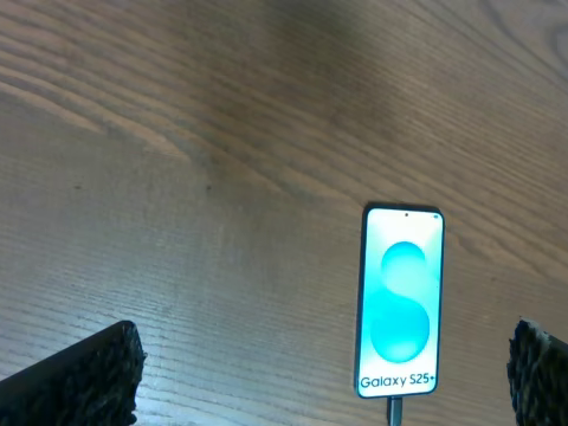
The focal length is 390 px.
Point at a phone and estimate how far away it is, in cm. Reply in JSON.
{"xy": [402, 226], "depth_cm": 32.4}
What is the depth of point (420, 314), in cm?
32.5
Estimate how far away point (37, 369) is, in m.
0.07
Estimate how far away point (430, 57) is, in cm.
34.9
